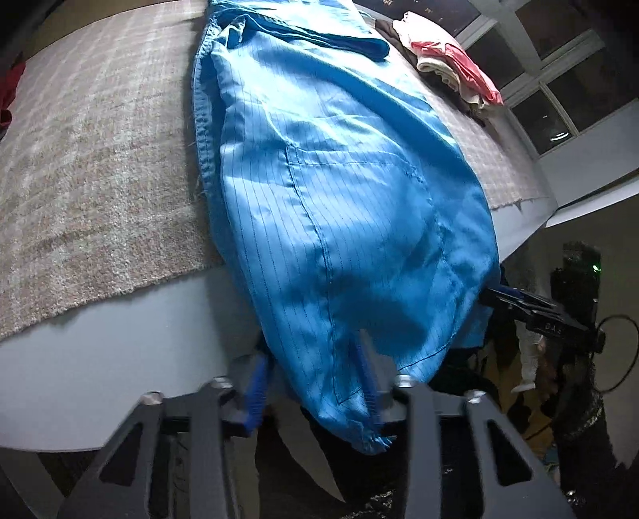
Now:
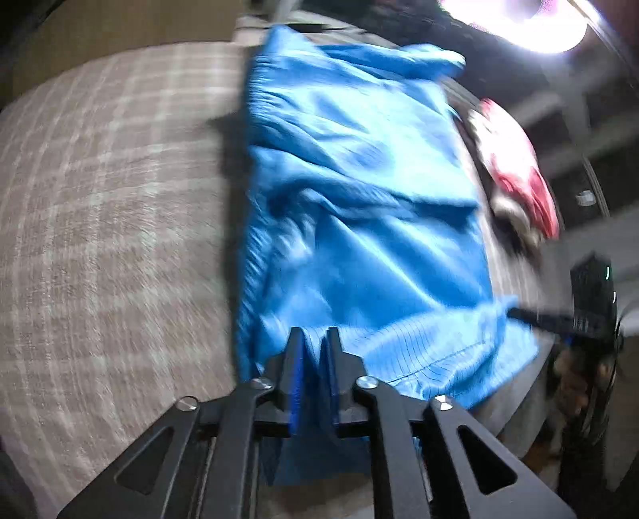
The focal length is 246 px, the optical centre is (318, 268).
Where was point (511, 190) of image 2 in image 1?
[431, 53]
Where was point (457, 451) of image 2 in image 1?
on the gripper
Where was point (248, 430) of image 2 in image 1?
on the gripper
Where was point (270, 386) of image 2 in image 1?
on the gripper
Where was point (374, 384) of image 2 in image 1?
on the gripper
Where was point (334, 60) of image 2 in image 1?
out of view
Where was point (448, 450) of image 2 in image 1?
on the gripper
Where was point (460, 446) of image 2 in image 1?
on the gripper
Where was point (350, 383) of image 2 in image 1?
on the gripper
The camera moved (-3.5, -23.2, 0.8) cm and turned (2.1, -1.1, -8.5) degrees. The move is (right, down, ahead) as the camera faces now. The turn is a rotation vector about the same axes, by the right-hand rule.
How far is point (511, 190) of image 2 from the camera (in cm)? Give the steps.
In image 1: (431, 53)
Lens distortion: too large to triangulate
Depth ≈ 28.8 cm
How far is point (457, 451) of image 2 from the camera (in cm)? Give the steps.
In image 1: it moves with the camera, so can't triangulate
Depth ≈ 4.4 cm
